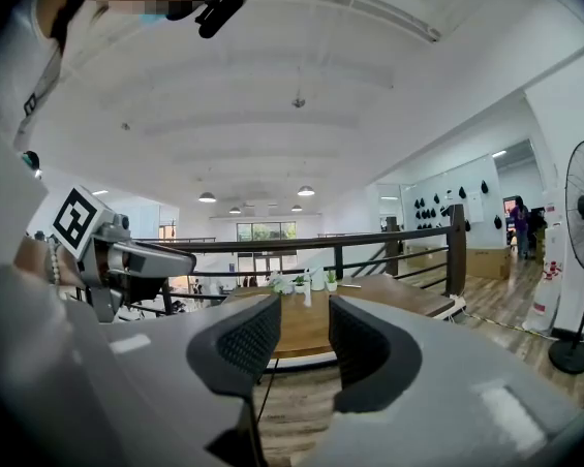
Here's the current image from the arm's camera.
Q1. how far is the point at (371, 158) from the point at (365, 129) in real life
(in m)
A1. 0.75 metres.

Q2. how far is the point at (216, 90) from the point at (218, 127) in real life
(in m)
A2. 1.07 metres.

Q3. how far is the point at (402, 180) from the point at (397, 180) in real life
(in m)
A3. 0.18 metres.

